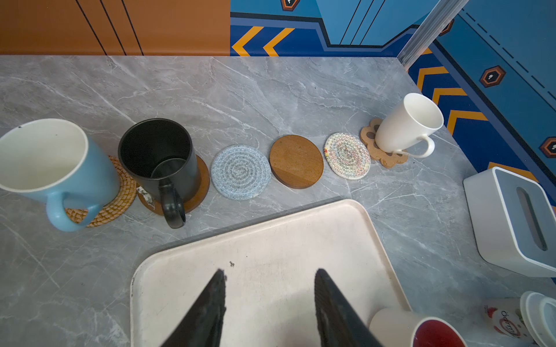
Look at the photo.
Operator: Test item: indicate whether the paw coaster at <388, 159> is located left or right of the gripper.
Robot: right
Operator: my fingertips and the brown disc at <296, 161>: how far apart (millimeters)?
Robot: 296 millimeters
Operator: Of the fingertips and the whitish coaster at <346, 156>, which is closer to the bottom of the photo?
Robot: the fingertips
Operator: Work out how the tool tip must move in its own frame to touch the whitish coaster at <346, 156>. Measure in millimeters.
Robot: right 165 millimeters / down 74 millimeters / forward 319 millimeters
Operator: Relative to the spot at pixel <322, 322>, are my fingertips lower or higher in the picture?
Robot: higher
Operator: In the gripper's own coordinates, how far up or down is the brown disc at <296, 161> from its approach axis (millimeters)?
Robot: down 68 millimeters
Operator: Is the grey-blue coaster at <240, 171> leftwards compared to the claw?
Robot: yes
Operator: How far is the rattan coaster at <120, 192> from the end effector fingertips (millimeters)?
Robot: 311 millimeters
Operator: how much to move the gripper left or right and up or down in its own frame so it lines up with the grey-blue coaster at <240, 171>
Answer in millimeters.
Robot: left 51 millimeters / down 73 millimeters
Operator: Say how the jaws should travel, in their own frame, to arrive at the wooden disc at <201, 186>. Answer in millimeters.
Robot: left 112 millimeters / down 79 millimeters / forward 218 millimeters
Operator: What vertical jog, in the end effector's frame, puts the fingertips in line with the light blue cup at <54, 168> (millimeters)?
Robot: down 25 millimeters
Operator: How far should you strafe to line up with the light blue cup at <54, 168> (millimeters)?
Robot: left 281 millimeters
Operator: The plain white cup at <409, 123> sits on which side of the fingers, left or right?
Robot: right
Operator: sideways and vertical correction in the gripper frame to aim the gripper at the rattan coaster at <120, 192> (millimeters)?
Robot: left 229 millimeters / down 76 millimeters
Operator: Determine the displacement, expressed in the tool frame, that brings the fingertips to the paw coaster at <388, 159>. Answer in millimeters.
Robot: right 266 millimeters / down 86 millimeters / forward 332 millimeters
